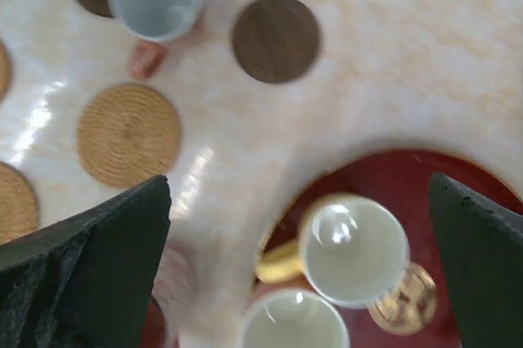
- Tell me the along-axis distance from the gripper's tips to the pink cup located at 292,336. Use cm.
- 1.3 cm
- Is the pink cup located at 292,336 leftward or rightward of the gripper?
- left
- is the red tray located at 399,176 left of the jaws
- no
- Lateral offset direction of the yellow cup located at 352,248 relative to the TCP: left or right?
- right
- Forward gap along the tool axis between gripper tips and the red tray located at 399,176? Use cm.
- 15.8 cm
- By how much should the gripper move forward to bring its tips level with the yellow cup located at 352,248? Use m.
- 0.092 m
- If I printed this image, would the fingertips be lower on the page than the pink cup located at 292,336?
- no
